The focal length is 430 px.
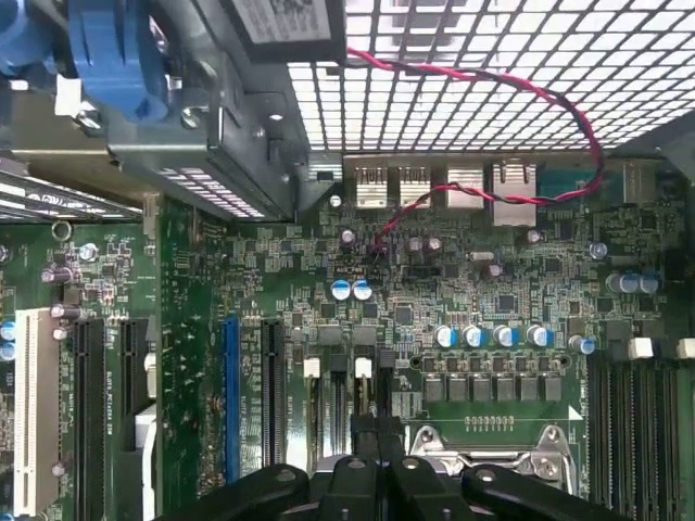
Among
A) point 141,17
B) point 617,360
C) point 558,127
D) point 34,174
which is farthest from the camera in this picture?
point 617,360

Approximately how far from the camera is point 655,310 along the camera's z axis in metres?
0.191

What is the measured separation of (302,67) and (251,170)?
0.032m

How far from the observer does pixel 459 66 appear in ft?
0.306

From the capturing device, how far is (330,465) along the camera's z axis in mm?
115

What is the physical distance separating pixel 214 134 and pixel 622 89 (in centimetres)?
9.8

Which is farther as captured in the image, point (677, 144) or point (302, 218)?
point (302, 218)

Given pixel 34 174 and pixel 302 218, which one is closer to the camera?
pixel 34 174

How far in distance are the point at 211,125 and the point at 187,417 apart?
0.096m

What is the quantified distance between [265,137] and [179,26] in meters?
0.052

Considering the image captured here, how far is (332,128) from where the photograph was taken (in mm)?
133

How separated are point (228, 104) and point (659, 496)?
232mm

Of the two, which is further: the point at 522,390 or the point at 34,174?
the point at 522,390

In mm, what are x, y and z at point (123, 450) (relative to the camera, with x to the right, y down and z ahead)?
(-65, 53, 124)

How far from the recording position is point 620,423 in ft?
0.611

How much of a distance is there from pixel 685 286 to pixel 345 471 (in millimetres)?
179

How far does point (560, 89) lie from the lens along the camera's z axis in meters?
0.105

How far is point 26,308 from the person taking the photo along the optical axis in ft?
0.631

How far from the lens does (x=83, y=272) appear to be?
0.193 m

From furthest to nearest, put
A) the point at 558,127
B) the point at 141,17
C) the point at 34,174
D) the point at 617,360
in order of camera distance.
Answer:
the point at 617,360, the point at 558,127, the point at 34,174, the point at 141,17

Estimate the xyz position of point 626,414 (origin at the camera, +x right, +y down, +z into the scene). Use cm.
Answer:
(12.3, 6.5, 18.6)

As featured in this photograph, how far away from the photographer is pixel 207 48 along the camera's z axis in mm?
85

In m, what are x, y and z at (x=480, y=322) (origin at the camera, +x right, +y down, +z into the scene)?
(0.060, 0.025, 0.191)
